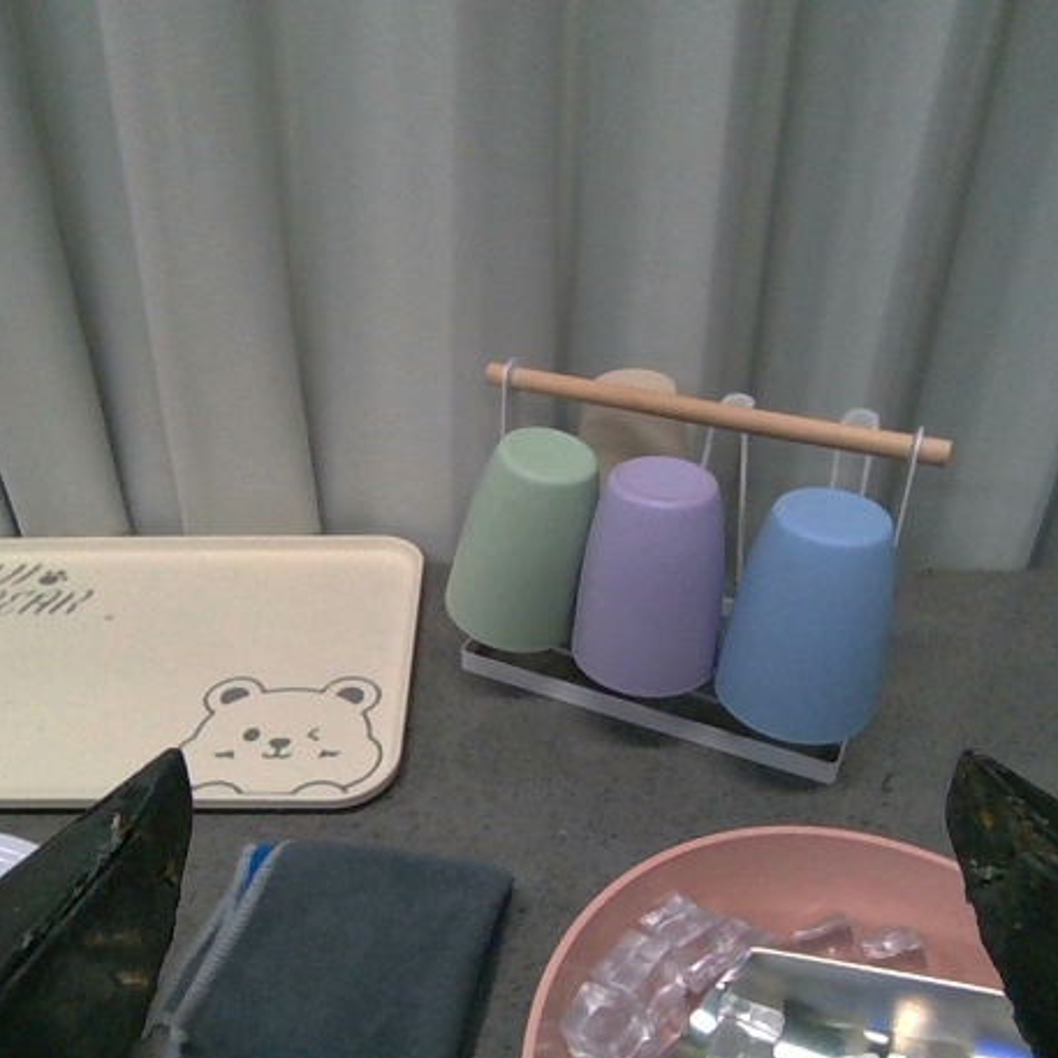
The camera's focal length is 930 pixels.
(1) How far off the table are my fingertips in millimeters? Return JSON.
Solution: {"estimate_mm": 279}
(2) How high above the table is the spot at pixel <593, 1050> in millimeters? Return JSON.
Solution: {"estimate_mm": 73}
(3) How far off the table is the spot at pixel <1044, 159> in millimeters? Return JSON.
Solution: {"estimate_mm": 278}
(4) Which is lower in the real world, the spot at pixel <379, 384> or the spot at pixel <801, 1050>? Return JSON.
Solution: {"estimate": "spot at pixel <801, 1050>"}
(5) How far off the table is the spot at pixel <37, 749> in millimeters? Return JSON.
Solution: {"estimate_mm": 0}
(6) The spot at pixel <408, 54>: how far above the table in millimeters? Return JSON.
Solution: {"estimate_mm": 337}
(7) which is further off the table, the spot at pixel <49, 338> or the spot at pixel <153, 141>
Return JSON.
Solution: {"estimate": "spot at pixel <153, 141>"}
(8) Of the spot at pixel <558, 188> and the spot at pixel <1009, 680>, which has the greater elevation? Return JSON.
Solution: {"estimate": "spot at pixel <558, 188>"}
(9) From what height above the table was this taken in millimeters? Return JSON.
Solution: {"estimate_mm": 349}
